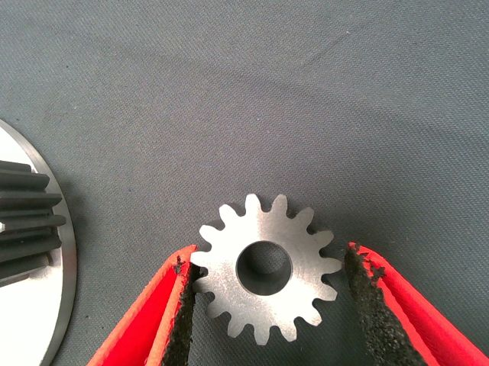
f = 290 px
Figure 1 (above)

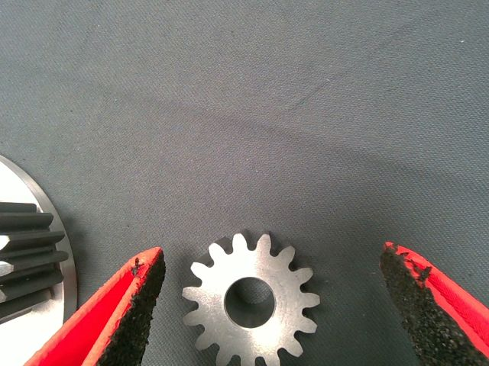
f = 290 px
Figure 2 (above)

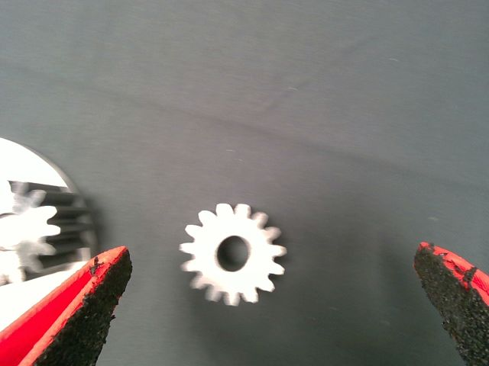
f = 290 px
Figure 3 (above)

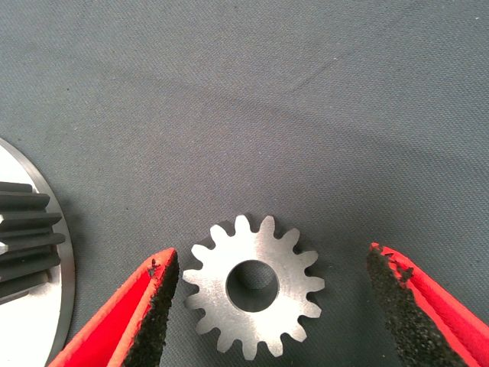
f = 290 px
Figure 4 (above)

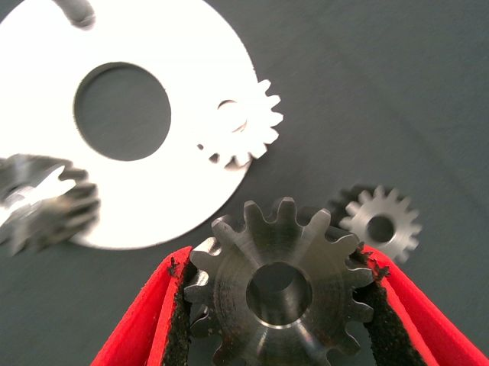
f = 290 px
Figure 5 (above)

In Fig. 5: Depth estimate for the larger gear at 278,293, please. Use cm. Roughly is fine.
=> 9 centimeters
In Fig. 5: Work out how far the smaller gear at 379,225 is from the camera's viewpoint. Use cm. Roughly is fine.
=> 15 centimeters
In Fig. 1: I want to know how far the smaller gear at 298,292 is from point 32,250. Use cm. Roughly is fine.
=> 9 centimeters
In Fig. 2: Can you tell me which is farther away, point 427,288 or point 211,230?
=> point 211,230
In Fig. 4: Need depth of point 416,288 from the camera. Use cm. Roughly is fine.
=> 7 centimeters
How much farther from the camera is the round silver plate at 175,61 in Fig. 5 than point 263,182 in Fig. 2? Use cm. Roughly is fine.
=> 3 centimeters
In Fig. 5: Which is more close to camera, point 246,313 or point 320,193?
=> point 246,313
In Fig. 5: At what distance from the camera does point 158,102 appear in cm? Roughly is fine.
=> 15 centimeters
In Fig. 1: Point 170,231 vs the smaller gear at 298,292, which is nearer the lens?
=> the smaller gear at 298,292
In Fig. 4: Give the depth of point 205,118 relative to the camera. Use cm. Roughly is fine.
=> 12 centimeters
